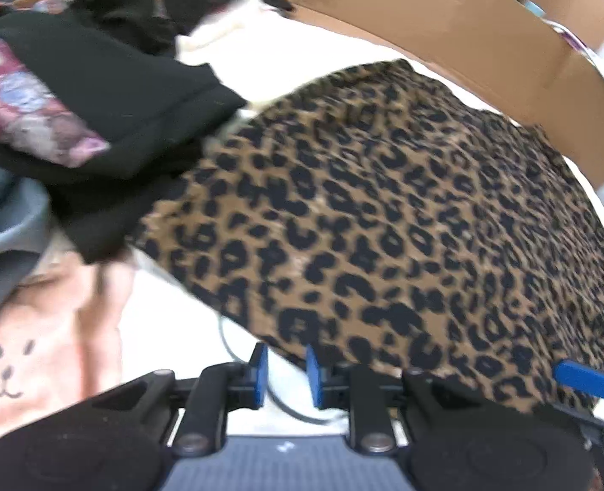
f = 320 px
As the crow flies, the surface at (312, 89) to the surface at (196, 301) is 8.5 inches.
Looking at the surface at (228, 247) and the surface at (375, 220), what sits nearer the lens is the surface at (228, 247).
The surface at (196, 301) is at a depth of 7.1 inches.
The surface at (312, 89) lies at roughly 10.7 inches from the camera.
Measured point to point, the surface at (409, 182) and the surface at (228, 247) are 6.5 inches apart.
